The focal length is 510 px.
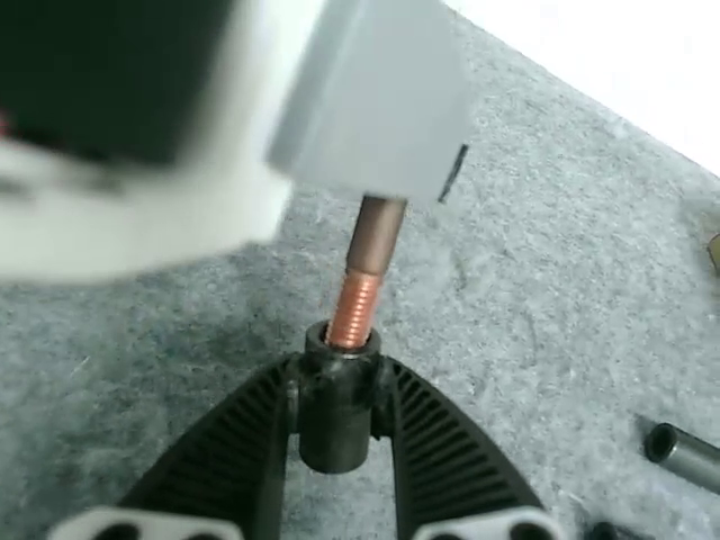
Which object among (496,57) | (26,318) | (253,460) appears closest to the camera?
(253,460)

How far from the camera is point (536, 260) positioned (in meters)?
0.263

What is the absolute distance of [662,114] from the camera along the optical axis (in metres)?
0.376

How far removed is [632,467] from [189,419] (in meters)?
0.172

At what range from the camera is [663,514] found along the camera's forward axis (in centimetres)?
19.8

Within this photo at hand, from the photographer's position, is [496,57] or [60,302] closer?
[60,302]

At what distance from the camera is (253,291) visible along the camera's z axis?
198 mm

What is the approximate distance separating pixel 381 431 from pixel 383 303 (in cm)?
10.4

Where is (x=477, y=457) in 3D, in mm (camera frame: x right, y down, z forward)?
(18, 33, 90)

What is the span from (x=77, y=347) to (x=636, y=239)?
0.290 meters

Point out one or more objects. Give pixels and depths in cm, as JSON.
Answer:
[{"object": "black sleeve", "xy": [335, 426], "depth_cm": 11.3}]

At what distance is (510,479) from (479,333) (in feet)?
0.458

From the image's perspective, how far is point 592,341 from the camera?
0.790ft

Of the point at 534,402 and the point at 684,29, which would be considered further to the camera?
the point at 684,29

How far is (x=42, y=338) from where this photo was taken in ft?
0.536

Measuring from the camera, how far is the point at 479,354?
21.5cm

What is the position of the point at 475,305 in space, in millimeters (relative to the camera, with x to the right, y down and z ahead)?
(47, 16, 231)

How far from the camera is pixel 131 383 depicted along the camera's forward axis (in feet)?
0.538
